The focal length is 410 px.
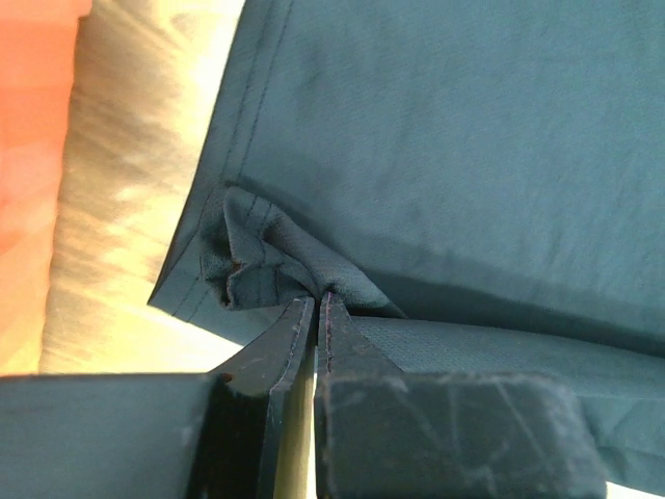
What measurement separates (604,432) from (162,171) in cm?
27.2

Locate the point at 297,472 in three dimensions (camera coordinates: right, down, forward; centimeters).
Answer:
(-0.8, 4.8, 8.9)

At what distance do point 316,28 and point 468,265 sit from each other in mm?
119

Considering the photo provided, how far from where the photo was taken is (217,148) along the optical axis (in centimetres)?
16.4

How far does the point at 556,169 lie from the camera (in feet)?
0.571

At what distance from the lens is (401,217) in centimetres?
17.8

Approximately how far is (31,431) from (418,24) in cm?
16.2

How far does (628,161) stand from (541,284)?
0.211 ft

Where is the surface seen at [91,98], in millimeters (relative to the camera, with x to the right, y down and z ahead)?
(-95, -61, 157)

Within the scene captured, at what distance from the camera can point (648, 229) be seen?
18.6 cm

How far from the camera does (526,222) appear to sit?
0.183 metres

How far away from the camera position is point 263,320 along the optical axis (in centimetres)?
19.7

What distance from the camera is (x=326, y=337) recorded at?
0.325 ft

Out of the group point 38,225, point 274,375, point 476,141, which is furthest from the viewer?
point 476,141

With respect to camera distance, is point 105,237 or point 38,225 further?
point 105,237

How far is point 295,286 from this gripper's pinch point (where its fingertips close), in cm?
1.9

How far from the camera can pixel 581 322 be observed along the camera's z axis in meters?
0.206

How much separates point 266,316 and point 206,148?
0.080 meters

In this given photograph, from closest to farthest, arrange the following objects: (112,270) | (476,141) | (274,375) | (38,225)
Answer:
(274,375), (38,225), (476,141), (112,270)

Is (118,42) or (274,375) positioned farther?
(118,42)

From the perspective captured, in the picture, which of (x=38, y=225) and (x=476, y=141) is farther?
(x=476, y=141)

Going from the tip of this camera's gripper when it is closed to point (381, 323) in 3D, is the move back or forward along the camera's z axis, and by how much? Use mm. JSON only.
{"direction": "forward", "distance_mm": 39}

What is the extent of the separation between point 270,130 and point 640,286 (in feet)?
0.624

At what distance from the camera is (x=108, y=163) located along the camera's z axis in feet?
0.549

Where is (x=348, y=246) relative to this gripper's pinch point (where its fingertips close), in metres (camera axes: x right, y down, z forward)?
(0.012, -0.020, 0.033)

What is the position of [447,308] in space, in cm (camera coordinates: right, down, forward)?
(5.5, 2.6, 20.0)

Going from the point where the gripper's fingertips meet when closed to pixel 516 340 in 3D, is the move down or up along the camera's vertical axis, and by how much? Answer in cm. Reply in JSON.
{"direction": "down", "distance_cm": 2.5}
